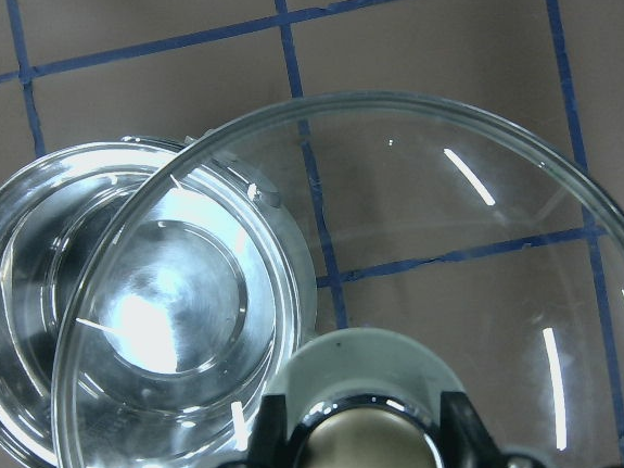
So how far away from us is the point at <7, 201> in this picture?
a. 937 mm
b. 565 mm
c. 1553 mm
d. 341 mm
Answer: d. 341 mm
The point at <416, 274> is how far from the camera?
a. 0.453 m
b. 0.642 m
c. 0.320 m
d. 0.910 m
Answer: a. 0.453 m
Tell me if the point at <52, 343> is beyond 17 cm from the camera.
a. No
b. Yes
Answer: b. Yes
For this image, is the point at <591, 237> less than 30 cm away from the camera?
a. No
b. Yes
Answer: a. No
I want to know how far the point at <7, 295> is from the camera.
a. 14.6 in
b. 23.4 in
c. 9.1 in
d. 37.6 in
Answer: a. 14.6 in
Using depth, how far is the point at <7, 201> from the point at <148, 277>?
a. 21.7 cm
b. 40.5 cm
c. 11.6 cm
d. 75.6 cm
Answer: c. 11.6 cm
